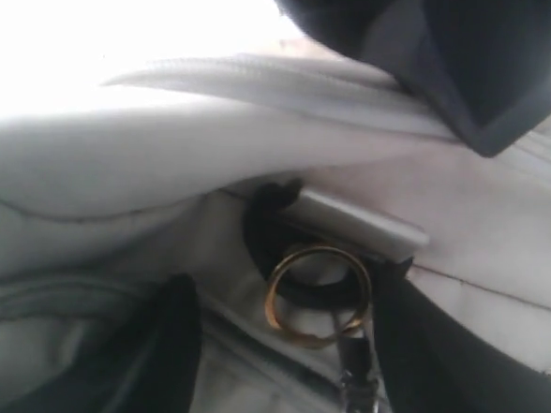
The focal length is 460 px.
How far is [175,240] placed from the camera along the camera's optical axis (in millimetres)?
103

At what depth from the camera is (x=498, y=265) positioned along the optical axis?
4.89 inches

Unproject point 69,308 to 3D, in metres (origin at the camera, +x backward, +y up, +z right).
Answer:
(-0.092, -0.020, -0.040)

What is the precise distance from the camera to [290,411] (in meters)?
0.109

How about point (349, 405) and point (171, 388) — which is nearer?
point (171, 388)

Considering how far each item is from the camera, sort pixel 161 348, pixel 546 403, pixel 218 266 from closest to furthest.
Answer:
pixel 546 403, pixel 161 348, pixel 218 266

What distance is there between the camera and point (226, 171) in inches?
3.73

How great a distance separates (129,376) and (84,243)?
0.099 ft

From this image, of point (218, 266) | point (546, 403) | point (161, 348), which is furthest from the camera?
point (218, 266)

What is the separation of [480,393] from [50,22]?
0.925 feet

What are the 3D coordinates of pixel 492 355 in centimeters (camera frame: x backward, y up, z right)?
(-7.7, -2.4, 3.5)

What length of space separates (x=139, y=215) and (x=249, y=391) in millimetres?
47

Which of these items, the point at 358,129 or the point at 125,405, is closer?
the point at 125,405

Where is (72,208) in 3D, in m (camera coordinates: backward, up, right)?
(-0.088, 0.000, -0.038)

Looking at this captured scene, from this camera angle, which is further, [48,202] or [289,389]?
[289,389]

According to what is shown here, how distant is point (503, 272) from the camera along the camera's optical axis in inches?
4.92

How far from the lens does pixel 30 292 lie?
9.0 centimetres

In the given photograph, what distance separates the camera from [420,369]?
7.4 cm

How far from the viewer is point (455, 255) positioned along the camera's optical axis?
122 millimetres

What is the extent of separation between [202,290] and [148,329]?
0.019 meters

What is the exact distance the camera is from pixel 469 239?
0.122 m

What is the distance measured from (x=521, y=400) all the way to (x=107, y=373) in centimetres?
6.1
